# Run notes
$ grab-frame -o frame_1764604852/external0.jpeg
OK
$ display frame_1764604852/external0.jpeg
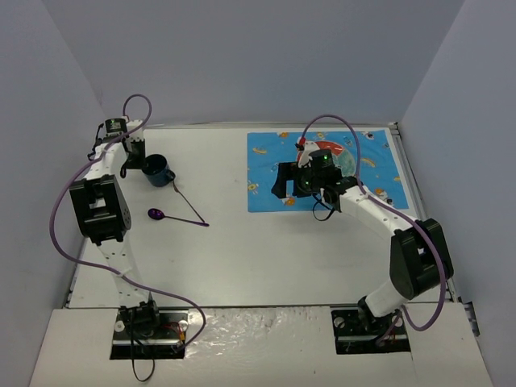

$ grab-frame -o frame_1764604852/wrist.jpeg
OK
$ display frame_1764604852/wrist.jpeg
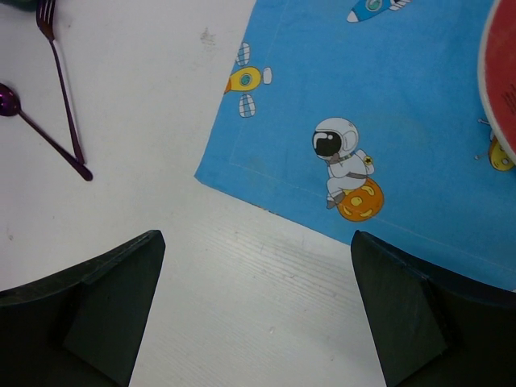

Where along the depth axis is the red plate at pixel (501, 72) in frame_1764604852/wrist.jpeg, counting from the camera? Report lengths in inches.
8
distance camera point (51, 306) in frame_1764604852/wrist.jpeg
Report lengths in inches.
3
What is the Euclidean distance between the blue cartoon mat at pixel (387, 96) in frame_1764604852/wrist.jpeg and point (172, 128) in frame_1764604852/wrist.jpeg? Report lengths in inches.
8
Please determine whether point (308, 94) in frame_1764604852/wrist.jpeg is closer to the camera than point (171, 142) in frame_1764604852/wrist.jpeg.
yep
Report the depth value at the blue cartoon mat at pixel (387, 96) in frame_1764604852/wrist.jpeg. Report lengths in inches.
9
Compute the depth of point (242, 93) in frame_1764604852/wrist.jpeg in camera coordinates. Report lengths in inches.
11
